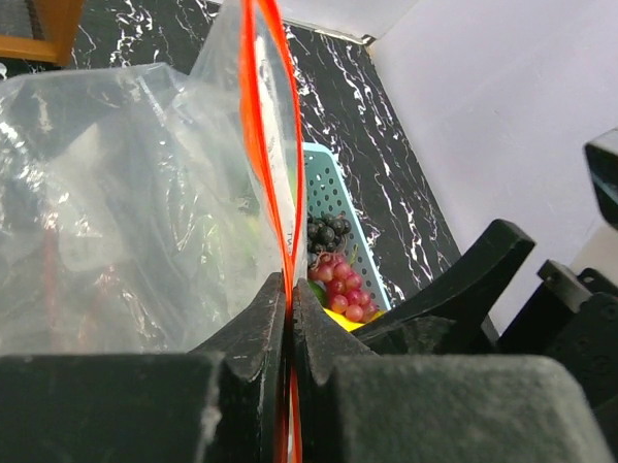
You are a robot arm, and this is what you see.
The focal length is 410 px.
[INFO] camera distance difference the point at column 524, row 162 vs the point at column 45, row 253: 41.0 cm.
[INFO] camera distance difference the point at column 253, row 340 vs the point at column 130, row 396: 5.6 cm.
[INFO] camera distance difference the point at column 490, row 354 vs the point at column 580, row 298: 3.0 cm.
[INFO] lens-to-point at column 9, row 2 distance: 41.1 cm.
[INFO] point-to-point distance the point at column 524, row 162–the point at column 45, row 253: 72.6 cm.
